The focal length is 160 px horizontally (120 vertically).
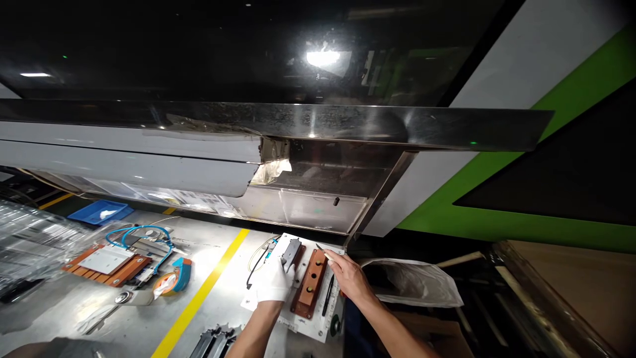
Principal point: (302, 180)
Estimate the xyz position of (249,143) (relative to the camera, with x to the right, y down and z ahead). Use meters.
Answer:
(-0.046, -0.043, 0.137)

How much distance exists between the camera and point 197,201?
0.688 metres

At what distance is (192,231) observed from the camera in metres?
0.891

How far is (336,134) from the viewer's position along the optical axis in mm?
145

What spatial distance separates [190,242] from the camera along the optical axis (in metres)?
0.843

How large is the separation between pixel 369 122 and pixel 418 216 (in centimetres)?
76.8

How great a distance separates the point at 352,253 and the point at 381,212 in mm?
1311

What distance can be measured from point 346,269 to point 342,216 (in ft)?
0.719

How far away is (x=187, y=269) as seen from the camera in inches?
27.90

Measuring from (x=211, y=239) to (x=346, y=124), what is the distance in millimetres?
1016

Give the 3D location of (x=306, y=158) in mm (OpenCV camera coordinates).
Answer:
(23, -170, 914)

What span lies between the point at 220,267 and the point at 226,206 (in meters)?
0.406

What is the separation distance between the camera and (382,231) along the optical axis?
65.0 cm

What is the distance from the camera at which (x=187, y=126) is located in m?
0.166

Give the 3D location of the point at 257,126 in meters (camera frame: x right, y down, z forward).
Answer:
(-0.045, -0.072, 0.157)

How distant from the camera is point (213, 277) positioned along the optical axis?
706 millimetres

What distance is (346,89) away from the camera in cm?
118.9

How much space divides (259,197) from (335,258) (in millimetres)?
335
